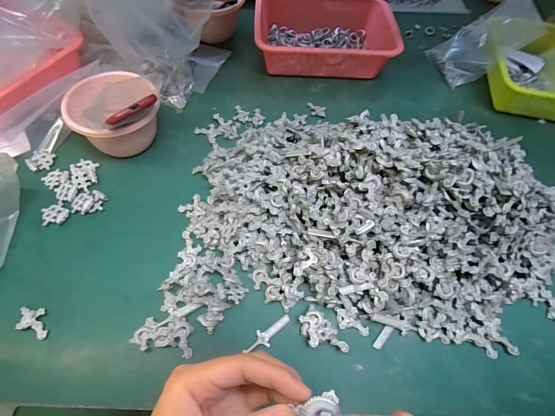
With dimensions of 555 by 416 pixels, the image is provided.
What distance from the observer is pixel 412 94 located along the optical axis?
2.284 feet

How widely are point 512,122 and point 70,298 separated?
0.893m

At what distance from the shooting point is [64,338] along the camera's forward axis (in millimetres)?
367

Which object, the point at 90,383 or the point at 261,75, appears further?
the point at 261,75

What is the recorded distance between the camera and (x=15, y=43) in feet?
1.497

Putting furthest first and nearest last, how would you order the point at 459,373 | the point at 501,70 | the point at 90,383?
the point at 501,70
the point at 459,373
the point at 90,383

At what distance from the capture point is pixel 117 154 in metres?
0.500

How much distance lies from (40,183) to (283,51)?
0.574m

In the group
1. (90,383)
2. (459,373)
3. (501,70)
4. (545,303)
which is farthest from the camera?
(501,70)

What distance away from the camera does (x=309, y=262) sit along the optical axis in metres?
0.401

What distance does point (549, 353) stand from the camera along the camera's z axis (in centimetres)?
40.6

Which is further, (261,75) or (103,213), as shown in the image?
(261,75)

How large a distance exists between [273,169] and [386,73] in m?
0.440

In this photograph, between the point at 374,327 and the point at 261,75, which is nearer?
the point at 374,327

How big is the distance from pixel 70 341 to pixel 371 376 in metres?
0.388

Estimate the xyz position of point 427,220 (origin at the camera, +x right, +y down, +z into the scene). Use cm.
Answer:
(18.8, 1.7, 39.8)

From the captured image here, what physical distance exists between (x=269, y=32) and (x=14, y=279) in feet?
2.409

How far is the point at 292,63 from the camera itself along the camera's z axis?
2.295 ft

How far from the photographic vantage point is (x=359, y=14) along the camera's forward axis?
77.2 centimetres

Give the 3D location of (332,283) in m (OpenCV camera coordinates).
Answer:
(0.071, 0.099, 0.398)

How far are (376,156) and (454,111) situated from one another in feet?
1.314

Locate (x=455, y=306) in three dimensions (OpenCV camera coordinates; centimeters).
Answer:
(24.2, 13.7, 42.6)

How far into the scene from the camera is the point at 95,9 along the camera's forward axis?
1.403ft
